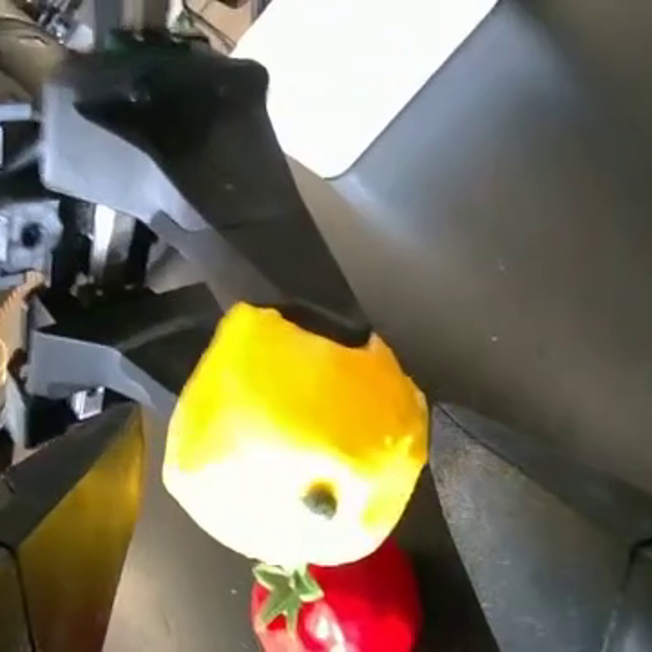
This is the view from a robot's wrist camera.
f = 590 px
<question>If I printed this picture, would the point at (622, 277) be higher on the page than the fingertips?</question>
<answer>Yes.</answer>
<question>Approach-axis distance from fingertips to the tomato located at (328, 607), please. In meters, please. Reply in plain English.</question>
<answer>For the fingertips to be even with the tomato located at (328, 607), the arm must advance 0.069 meters.</answer>
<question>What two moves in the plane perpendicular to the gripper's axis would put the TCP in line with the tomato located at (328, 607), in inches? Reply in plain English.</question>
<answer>The in-plane displacement from the gripper axis to the tomato located at (328, 607) amounts to 0.8 inches right and 4.4 inches down.</answer>
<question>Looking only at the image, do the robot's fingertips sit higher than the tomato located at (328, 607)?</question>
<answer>Yes.</answer>
